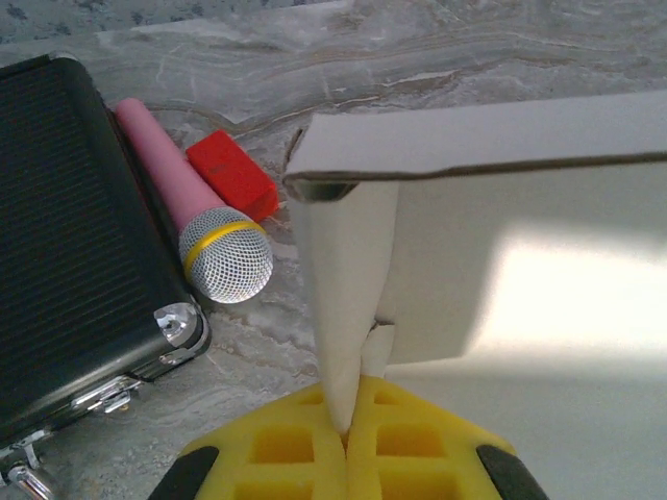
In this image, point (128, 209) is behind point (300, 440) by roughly 0.14 m.
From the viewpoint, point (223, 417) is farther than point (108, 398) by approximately 0.03 m.
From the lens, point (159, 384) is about 0.24 m away.
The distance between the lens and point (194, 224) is 0.23 m.
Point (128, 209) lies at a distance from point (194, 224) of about 0.03 m.
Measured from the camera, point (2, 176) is 0.21 m away.
